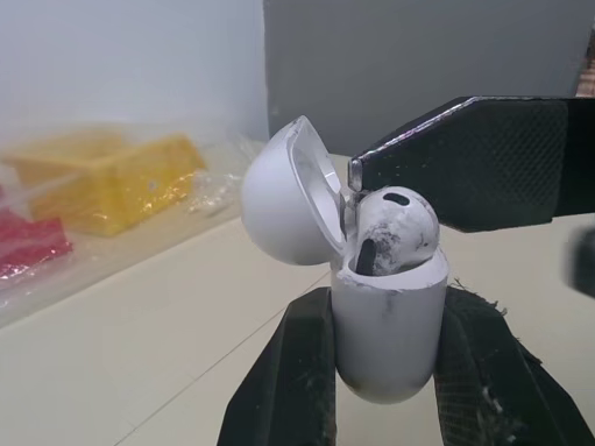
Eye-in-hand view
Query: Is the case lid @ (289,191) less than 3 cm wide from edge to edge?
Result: Yes.
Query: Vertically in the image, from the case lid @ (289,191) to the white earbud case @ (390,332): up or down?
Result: down
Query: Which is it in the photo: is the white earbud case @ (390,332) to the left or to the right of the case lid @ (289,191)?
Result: right
